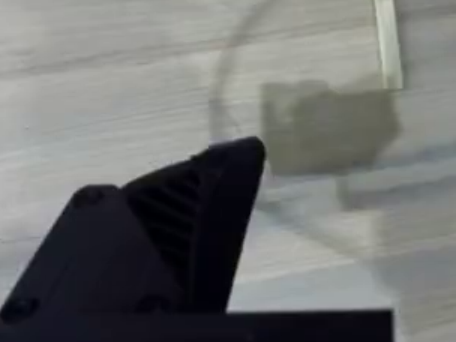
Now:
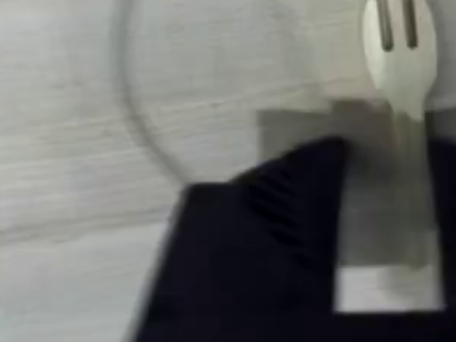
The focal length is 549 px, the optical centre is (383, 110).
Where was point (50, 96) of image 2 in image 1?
out of view
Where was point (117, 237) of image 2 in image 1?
[187, 60]
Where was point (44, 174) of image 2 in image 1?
[143, 12]
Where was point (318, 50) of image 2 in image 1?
out of view
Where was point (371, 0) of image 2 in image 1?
out of view
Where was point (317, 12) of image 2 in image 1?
out of view
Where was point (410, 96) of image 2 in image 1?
out of view
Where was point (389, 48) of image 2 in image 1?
out of view
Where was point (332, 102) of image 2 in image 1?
out of view
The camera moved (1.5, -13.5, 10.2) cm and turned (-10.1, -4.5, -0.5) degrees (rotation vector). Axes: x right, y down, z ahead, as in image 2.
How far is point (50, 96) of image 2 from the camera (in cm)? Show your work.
Match in image 1: out of view, so can't triangulate
Depth by eye ≈ 19.3 cm
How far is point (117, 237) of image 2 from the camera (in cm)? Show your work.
Match in image 1: (187, 60)
Lens distortion: small
With the camera's turn undone = (187, 60) rotated by (10.1, 4.5, 0.5) degrees = (230, -39)
Parallax in y = -39 − 237 = -276 px
Pixels from centre = -39 − 110 = -149 px
Depth = (focal length × move down − pixels from centre × move ahead) / parallax = (549 × (-13.5) − (-149) × 10.2) / (-276) = (-7411.5 − (-1519.8)) / (-276) = -5891.7 / (-276) = 21.3 cm
